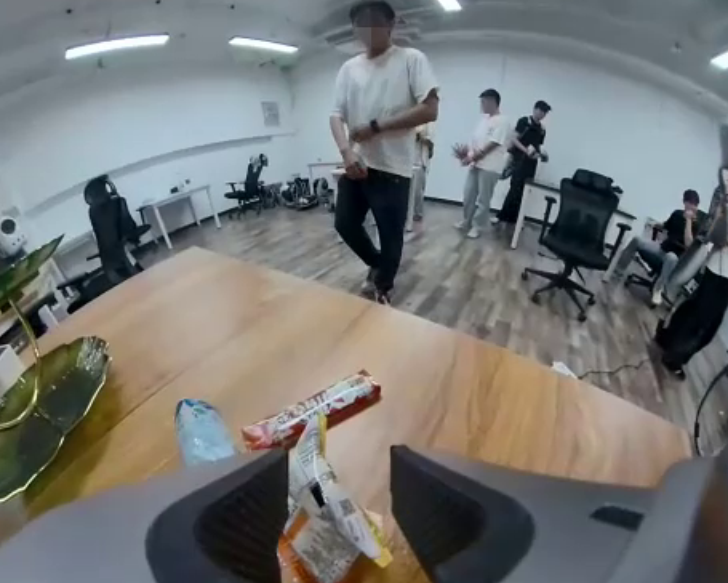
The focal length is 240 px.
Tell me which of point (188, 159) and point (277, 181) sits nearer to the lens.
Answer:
Point (188, 159), it seems.
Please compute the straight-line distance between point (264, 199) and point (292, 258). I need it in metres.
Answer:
Close to 3.11 m.
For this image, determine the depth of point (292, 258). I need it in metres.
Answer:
That's 2.40 m.
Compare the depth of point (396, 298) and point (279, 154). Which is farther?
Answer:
Point (279, 154) lies farther out.
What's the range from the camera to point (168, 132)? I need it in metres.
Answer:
I'd estimate 3.06 m.
